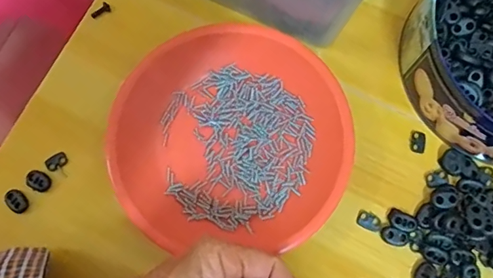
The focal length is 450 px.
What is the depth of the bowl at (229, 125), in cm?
37.6
